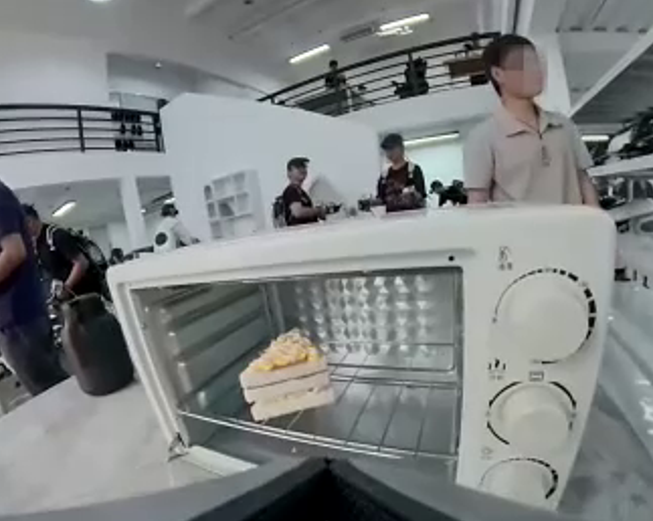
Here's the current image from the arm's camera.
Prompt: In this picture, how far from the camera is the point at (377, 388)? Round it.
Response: 43 centimeters

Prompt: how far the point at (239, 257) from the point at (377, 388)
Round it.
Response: 33 centimeters

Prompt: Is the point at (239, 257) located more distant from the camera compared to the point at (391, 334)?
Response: No

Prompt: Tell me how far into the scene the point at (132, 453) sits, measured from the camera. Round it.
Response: 35 centimeters

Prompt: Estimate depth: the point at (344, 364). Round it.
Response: 48 centimeters

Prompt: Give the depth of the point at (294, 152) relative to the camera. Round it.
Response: 415 centimeters

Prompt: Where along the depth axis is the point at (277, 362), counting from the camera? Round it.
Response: 28 centimeters

